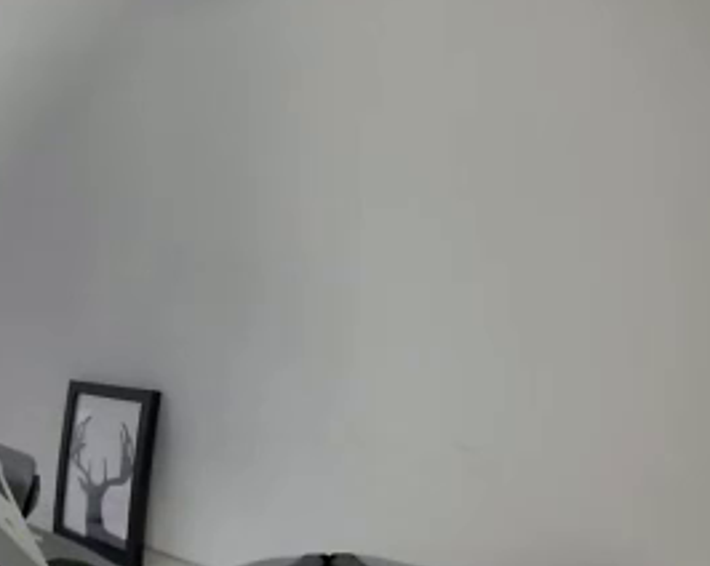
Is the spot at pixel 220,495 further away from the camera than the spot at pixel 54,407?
No.

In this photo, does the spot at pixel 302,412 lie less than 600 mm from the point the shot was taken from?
Yes.

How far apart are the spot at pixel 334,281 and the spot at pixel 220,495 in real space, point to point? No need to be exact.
The vector from the spot at pixel 334,281 to the spot at pixel 220,495 has a length of 253 mm.

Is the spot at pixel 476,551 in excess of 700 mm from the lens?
No.

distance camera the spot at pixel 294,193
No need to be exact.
Seen from the camera, the spot at pixel 294,193 lies at a depth of 396 mm.

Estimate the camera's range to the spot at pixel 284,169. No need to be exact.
From the viewpoint of this photo, the spot at pixel 284,169 is 404 mm away.

